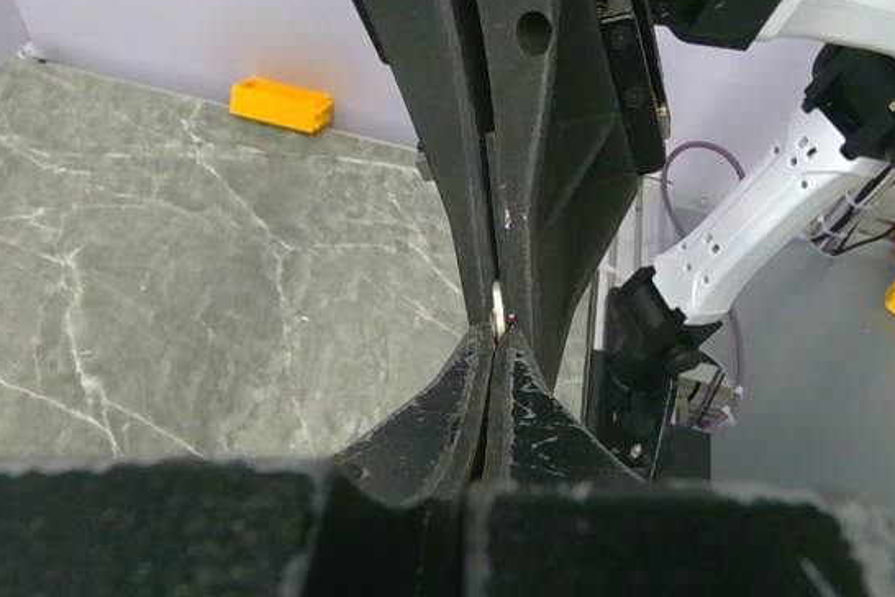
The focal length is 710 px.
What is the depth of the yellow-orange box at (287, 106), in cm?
78.7
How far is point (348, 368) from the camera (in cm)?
66.6
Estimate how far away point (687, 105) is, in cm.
82.6
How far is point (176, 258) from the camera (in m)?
0.70
